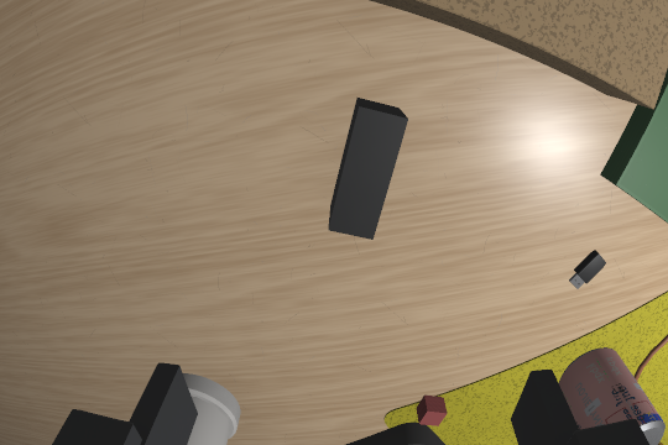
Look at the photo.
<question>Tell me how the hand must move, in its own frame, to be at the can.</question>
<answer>The can is 22.6 cm to the right, 18.7 cm down and 13.4 cm forward.</answer>
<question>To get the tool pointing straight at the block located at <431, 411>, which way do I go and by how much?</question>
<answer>Adjust 6.8 cm to the right and 22.7 cm down.</answer>
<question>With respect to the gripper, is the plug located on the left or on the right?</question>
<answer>Right, that's it.</answer>
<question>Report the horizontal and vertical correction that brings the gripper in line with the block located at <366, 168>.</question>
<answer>Move 0.5 cm to the right and 0.7 cm up.</answer>
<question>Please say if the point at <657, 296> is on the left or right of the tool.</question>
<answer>The point at <657, 296>? right.</answer>
